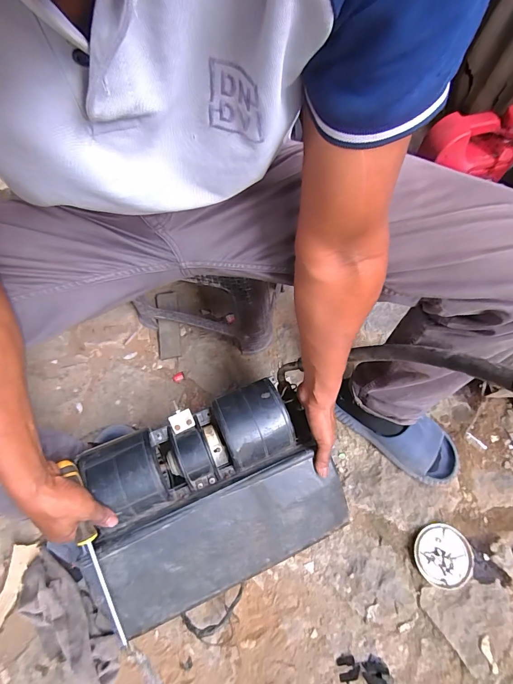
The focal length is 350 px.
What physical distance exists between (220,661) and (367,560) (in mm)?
310

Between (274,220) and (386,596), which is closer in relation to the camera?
(274,220)

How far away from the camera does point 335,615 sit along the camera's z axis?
0.638 meters

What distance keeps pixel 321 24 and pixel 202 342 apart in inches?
26.20

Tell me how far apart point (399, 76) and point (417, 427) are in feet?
2.034

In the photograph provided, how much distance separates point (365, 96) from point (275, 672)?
814mm

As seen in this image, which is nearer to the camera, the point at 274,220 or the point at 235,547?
the point at 274,220

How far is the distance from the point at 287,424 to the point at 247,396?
0.076 metres

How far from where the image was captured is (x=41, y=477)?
0.397 meters

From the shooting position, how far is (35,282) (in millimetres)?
390

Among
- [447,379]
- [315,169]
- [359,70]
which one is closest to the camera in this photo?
[359,70]

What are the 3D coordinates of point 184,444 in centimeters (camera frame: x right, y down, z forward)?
(-11.0, 15.7, 54.1)

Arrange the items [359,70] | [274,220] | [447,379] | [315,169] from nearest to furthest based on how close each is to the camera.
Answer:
1. [359,70]
2. [315,169]
3. [274,220]
4. [447,379]

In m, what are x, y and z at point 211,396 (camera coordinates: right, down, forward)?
(-0.099, 0.119, 0.775)

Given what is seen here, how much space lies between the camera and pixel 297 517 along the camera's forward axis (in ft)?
1.822

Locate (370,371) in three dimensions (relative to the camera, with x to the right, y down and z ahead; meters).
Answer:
(0.201, 0.052, 0.623)

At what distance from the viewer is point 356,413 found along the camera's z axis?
0.672 m

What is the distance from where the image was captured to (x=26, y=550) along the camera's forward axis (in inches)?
25.53

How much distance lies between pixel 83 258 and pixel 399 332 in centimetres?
43.5

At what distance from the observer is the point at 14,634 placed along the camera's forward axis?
0.621 meters

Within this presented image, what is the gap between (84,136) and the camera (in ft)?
0.786

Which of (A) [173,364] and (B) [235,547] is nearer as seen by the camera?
(B) [235,547]

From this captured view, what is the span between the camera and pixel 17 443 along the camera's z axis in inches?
14.78
